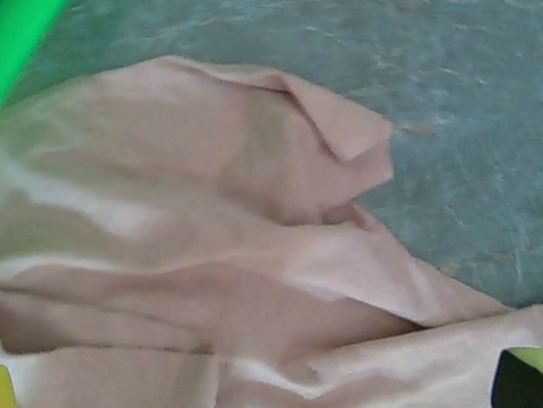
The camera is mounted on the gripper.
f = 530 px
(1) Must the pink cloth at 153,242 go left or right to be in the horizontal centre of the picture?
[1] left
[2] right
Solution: [2]
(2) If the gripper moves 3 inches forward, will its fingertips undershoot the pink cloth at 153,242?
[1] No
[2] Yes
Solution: [2]
